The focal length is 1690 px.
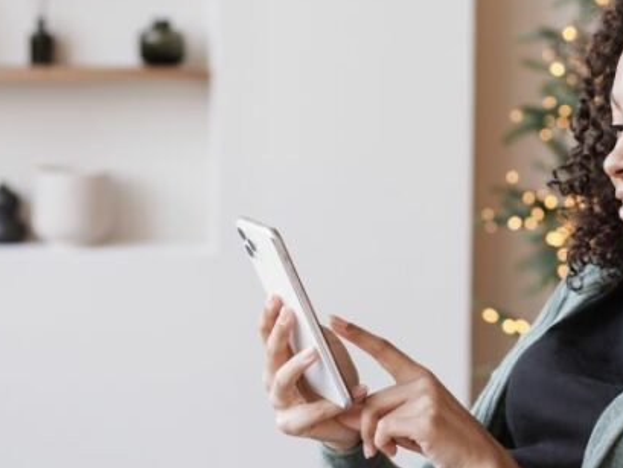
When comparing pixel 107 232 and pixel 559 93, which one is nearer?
pixel 559 93

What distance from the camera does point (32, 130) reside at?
3.96 meters

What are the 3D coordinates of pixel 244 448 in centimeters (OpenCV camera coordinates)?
(-15, 48, 378)

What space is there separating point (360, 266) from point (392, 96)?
0.38 meters

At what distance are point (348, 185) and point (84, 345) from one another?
67 centimetres

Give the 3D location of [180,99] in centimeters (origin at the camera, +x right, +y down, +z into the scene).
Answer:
(-30, -31, 396)

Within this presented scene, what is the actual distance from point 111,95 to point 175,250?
44 cm

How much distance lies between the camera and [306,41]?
3650mm

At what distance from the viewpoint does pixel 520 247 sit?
3.93 meters

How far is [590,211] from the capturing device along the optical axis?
1746mm

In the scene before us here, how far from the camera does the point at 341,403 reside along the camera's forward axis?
1.52 m

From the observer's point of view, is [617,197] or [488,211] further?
[488,211]

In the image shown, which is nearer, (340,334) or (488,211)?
(340,334)

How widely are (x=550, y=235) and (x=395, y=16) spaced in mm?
790

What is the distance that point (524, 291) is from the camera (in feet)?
12.5

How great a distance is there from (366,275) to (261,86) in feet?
1.54

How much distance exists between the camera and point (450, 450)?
4.71ft

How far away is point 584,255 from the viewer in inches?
68.4

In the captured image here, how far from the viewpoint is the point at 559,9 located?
3822 millimetres

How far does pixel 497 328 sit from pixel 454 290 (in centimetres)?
27

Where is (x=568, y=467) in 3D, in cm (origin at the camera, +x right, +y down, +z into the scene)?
(24, 22, 158)

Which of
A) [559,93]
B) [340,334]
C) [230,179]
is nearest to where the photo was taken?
[340,334]

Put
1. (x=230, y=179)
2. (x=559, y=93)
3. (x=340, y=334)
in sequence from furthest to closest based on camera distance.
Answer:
(x=230, y=179)
(x=559, y=93)
(x=340, y=334)
